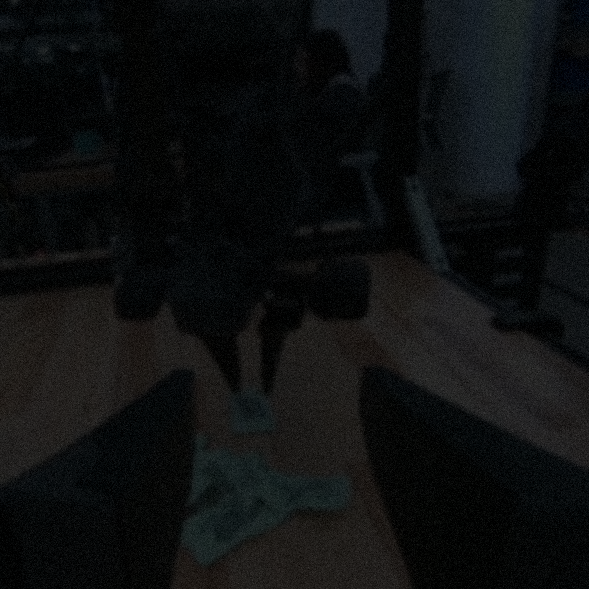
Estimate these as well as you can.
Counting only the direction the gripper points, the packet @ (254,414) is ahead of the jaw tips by 27cm.
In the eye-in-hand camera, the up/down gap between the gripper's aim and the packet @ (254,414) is 18cm down.
